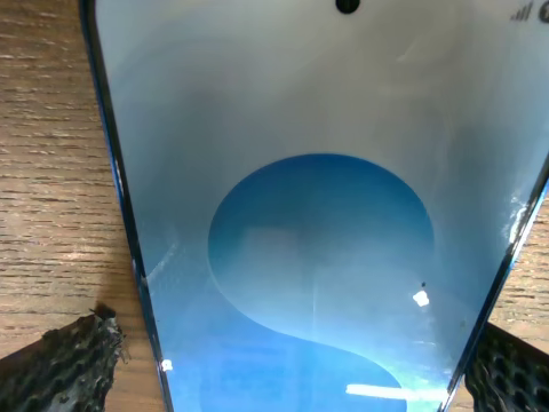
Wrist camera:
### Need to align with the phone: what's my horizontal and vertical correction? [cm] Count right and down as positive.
0.8, -5.6

